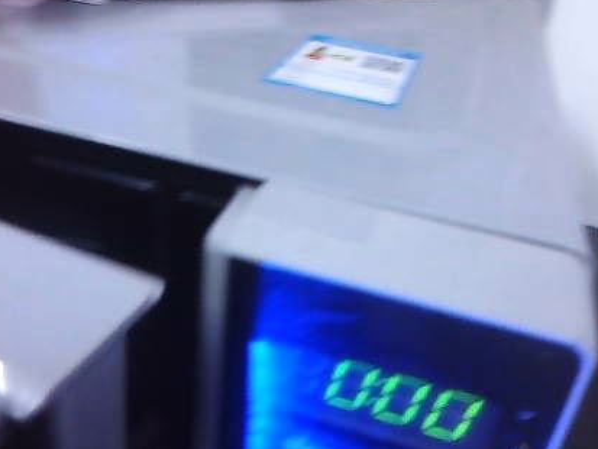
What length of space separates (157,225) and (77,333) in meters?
0.06

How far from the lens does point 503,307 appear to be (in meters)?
0.14

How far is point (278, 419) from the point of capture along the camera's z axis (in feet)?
0.53

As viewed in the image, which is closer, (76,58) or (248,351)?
(248,351)

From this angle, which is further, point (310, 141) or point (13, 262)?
point (310, 141)

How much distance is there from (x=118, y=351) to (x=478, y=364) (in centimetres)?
7.2

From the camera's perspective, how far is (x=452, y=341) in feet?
0.45

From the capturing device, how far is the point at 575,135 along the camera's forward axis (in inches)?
19.56

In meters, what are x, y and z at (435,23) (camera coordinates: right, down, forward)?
(0.068, -0.101, 0.325)

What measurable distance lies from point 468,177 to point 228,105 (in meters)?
0.08

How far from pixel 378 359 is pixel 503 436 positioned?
3.1cm

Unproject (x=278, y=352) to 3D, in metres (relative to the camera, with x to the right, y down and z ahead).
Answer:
(-0.005, 0.029, 0.150)

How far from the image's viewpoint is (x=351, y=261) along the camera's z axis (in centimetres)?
14.5

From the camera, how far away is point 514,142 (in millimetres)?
210

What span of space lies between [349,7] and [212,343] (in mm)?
224

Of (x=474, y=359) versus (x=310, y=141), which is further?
(x=310, y=141)

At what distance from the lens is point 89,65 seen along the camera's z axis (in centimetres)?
22.3

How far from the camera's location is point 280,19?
0.971 feet

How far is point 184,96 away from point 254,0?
0.12 metres

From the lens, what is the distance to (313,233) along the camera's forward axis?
0.503ft

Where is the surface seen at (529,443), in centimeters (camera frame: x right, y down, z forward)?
(4.9, 4.7, 14.1)
